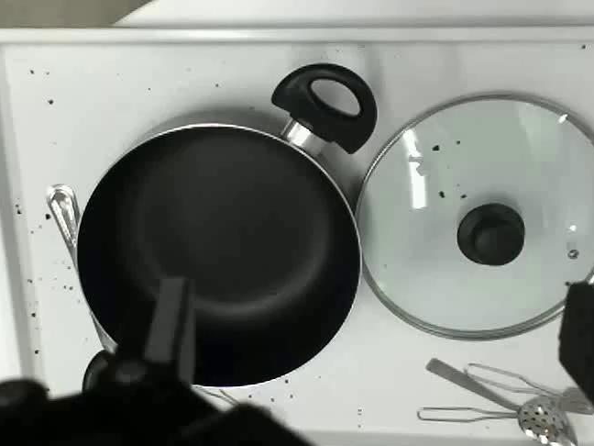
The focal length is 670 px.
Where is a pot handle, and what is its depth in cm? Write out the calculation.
Pixel: (300, 100)
Endpoints: (291, 73), (373, 131)
Span in the image = sqrt((373 - 291)**2 + (131 - 73)**2) = 100 px
True span ~ 8.1 cm
Distance = focal length * true span / span in the image = 670 * 8.1 / 100 = 54.3 cm
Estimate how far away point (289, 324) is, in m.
0.69
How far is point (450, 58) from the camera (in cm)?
60.2
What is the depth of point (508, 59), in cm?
59.7
